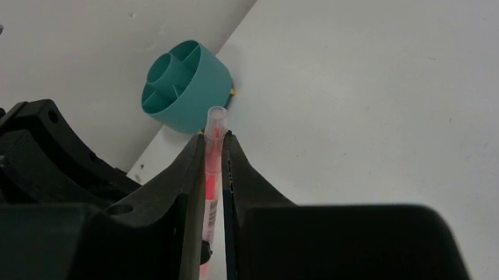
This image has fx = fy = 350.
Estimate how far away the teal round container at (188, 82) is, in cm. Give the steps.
Physical size ≈ 13.6 cm
Edge pixels: (156, 119), (214, 56)
Size in the image = √((214 - 156)² + (119 - 56)²) = 86 px
Depth = focal length × physical size / size in the image = 350 × 13.6 / 86 = 55.3 cm
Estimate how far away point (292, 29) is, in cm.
58.0
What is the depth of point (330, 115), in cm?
43.8
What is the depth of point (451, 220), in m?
0.296
